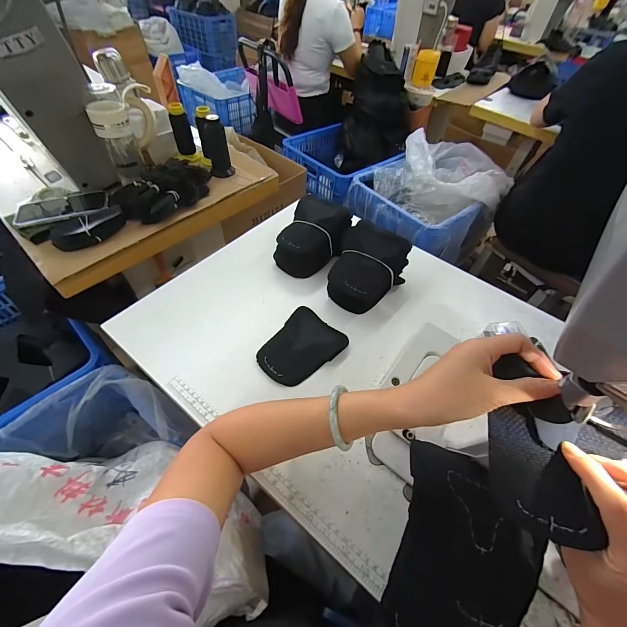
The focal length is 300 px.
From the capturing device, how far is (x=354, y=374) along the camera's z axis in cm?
46.4

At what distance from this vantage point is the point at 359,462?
38.9 cm

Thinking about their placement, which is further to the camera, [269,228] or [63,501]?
[269,228]

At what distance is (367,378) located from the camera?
18.22 inches

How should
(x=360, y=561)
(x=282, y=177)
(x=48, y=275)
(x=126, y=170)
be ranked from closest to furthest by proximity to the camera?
(x=360, y=561) < (x=48, y=275) < (x=126, y=170) < (x=282, y=177)

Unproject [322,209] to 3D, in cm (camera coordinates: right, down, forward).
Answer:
(1.7, -19.7, 56.8)

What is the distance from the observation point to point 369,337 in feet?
1.66

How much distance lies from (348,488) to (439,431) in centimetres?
14.0

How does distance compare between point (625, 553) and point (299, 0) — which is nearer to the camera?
point (625, 553)

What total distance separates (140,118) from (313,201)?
1.613 ft

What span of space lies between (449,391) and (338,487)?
0.21 meters

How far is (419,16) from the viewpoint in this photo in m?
1.23

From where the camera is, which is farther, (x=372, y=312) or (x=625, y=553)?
(x=372, y=312)

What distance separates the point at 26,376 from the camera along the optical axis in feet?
2.33

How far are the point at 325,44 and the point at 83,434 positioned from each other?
1596 millimetres

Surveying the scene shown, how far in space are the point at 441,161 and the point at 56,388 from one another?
1.49 metres

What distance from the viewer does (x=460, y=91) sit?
130.6 centimetres

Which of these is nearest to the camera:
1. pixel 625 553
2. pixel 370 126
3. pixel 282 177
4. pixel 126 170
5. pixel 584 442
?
pixel 625 553

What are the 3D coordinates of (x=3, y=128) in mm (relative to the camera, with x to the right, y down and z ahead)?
(-855, -509, 828)

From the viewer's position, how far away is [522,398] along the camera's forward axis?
24.2cm

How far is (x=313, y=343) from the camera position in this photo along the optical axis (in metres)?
0.48

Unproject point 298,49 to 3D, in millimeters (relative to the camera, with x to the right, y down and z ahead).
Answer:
(-63, -1102, 1255)

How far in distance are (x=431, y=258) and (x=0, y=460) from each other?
78.3 cm
